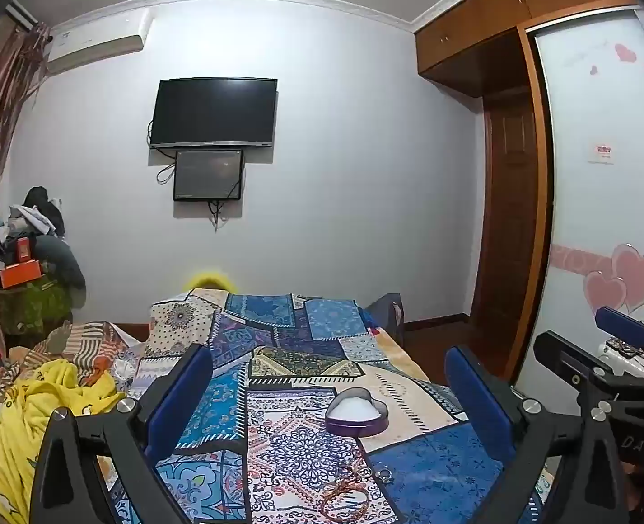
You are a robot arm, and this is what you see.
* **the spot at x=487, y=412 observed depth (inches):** 2.8
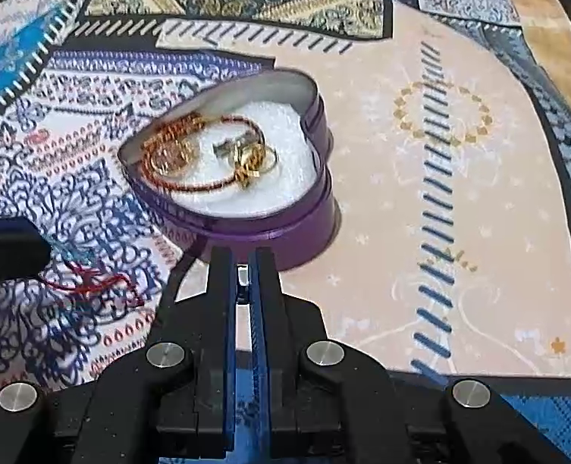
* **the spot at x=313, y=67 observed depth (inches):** 11.0
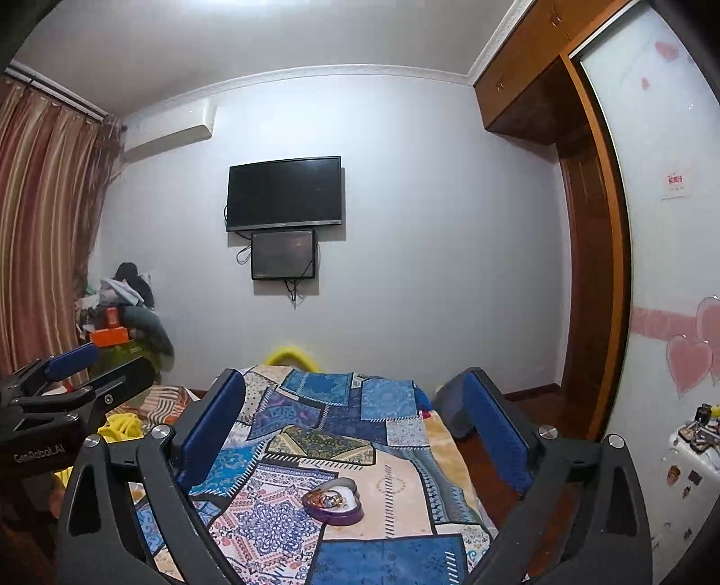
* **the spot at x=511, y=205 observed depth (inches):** 65.2
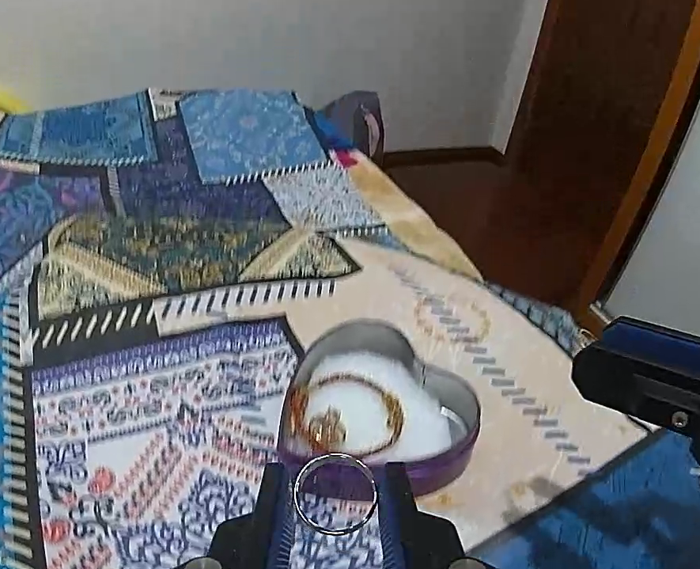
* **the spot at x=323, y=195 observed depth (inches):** 26.1
